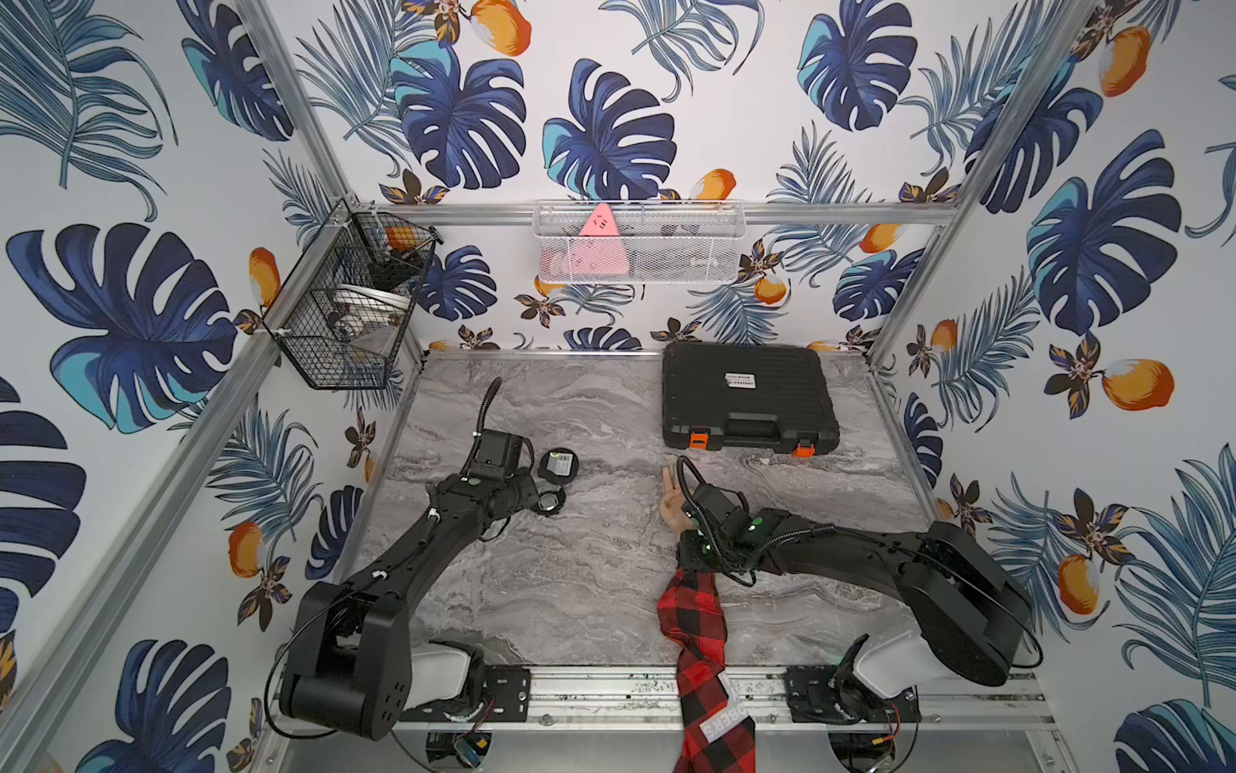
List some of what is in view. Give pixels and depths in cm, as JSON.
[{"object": "black plastic tool case", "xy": [764, 397], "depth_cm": 106.5}, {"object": "black wire basket", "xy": [338, 321], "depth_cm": 85.3}, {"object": "pink triangular object", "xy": [600, 241], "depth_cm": 94.1}, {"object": "round black disc gadget", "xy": [559, 466], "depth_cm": 101.3}, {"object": "red plaid sleeved forearm", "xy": [690, 609], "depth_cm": 80.6}]
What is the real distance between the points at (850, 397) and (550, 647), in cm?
87.0
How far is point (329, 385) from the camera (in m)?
0.808
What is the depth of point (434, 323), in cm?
121.7
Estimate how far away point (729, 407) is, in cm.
106.5
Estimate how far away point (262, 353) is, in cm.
68.9
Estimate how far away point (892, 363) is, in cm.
121.0
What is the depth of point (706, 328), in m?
1.226
